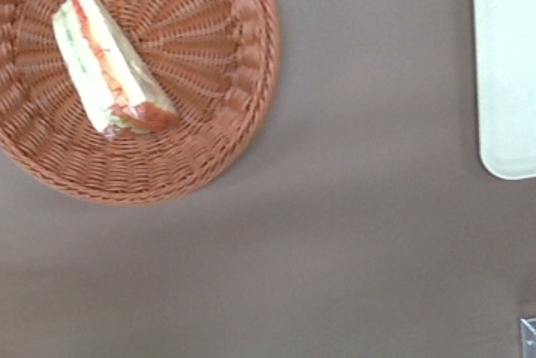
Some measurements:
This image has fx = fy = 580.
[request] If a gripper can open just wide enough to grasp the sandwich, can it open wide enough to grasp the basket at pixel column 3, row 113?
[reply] No.
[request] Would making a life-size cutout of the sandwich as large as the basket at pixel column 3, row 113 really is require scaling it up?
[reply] Yes.
